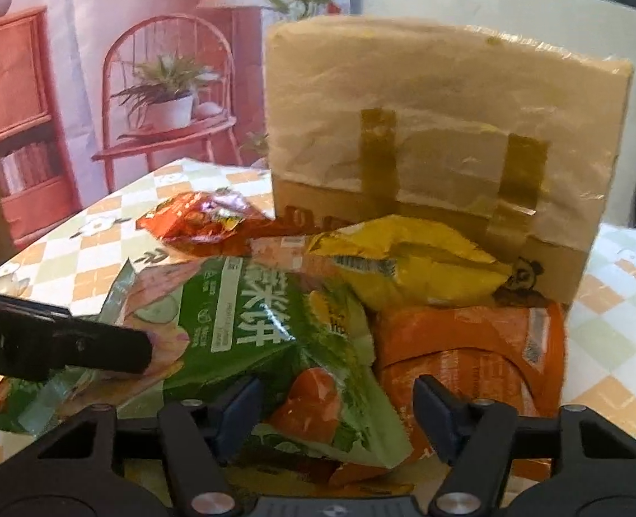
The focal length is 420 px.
Operator: Can you tell how far the box located at (445, 133) is from the camera?
a) 13.5 cm b) 39.6 cm c) 27.7 cm d) 19.4 cm
Robot: c
Operator: Depth of the orange bag located at (473, 352) from the viewer?
a) 71.3 cm b) 19.1 cm c) 36.9 cm d) 9.9 cm
Robot: b
Operator: How much extra depth does the spot at (491, 98) have over the spot at (188, 485)?
a) 26.2 cm b) 13.4 cm c) 36.7 cm d) 18.7 cm
Robot: d
Operator: Depth comparison between the yellow bag located at (411, 262) and the spot at (237, 110): which is farther?
a) the spot at (237, 110) b) the yellow bag located at (411, 262)
Robot: a
Operator: Which is farther away in this picture, the spot at (45, 110) or the spot at (360, 34)?
a) the spot at (360, 34) b) the spot at (45, 110)
Robot: b
